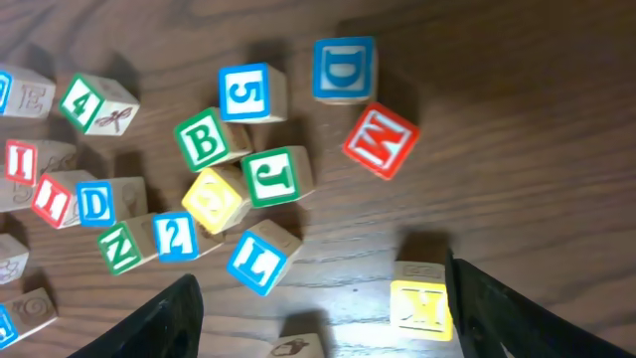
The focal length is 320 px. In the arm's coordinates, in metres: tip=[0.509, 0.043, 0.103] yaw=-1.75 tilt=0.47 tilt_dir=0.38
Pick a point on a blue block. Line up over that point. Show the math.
Blue block: at (256, 263)
Spot straight below the gripper: (360, 228)
Error right in the image ≈ -0.056 m
Error up in the image ≈ -0.018 m
Image right, in the arm's axes = (cos(yaw), sin(yaw)) = (cos(-1.75), sin(-1.75)) = (-0.178, -0.984)
Image up, in the arm's axes = (-sin(yaw), cos(yaw)) = (0.984, -0.178)
Move = error right * image right + error up * image up = -0.056 * (-0.178, -0.984) + (-0.018) * (0.984, -0.178) = (-0.008, 0.058) m
Goal = tip + move = (0.509, 0.043) + (-0.008, 0.058) = (0.501, 0.101) m
Distance to move = sqrt((-0.008)^2 + 0.058^2) = 0.059 m
Lined up to begin with (within 0.02 m)? 0.059 >= 0.02, so no
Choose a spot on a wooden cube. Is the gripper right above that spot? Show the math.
Wooden cube: at (97, 104)
Spot straight below the gripper: (360, 228)
Error right in the image ≈ -0.166 m
Error up in the image ≈ 0.077 m
Image right, in the arm's axes = (cos(yaw), sin(yaw)) = (cos(-1.75), sin(-1.75)) = (-0.178, -0.984)
Image up, in the arm's axes = (-sin(yaw), cos(yaw)) = (0.984, -0.178)
Move = error right * image right + error up * image up = -0.166 * (-0.178, -0.984) + 0.077 * (0.984, -0.178) = (0.105, 0.150) m
Goal = tip + move = (0.509, 0.043) + (0.105, 0.150) = (0.614, 0.193) m
Distance to move = sqrt(0.105^2 + 0.150^2) = 0.183 m
Lined up (within 0.02 m)? 0.183 >= 0.02, so no
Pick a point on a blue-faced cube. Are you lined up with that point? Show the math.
Blue-faced cube: at (252, 84)
Spot straight below the gripper: (360, 228)
Error right in the image ≈ -0.056 m
Error up in the image ≈ 0.083 m
Image right, in the arm's axes = (cos(yaw), sin(yaw)) = (cos(-1.75), sin(-1.75)) = (-0.178, -0.984)
Image up, in the arm's axes = (-sin(yaw), cos(yaw)) = (0.984, -0.178)
Move = error right * image right + error up * image up = -0.056 * (-0.178, -0.984) + 0.083 * (0.984, -0.178) = (0.092, 0.040) m
Goal = tip + move = (0.509, 0.043) + (0.092, 0.040) = (0.601, 0.083) m
Distance to move = sqrt(0.092^2 + 0.040^2) = 0.100 m
Lined up (within 0.02 m)? 0.100 >= 0.02, so no
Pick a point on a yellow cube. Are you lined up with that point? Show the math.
Yellow cube: at (217, 202)
Spot straight below the gripper: (360, 228)
Error right in the image ≈ -0.081 m
Error up in the image ≈ 0.016 m
Image right, in the arm's axes = (cos(yaw), sin(yaw)) = (cos(-1.75), sin(-1.75)) = (-0.178, -0.984)
Image up, in the arm's axes = (-sin(yaw), cos(yaw)) = (0.984, -0.178)
Move = error right * image right + error up * image up = -0.081 * (-0.178, -0.984) + 0.016 * (0.984, -0.178) = (0.030, 0.077) m
Goal = tip + move = (0.509, 0.043) + (0.030, 0.077) = (0.539, 0.120) m
Distance to move = sqrt(0.030^2 + 0.077^2) = 0.083 m
Lined up (within 0.02 m)? 0.083 >= 0.02, so no
